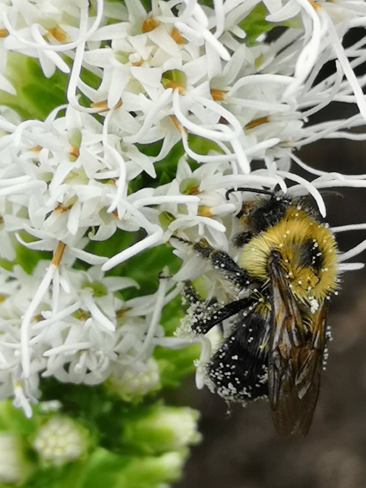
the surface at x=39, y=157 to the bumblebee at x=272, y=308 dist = 0.018 m
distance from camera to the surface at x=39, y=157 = 0.075 m
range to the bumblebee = 0.079 m
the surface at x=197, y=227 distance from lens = 0.079 m
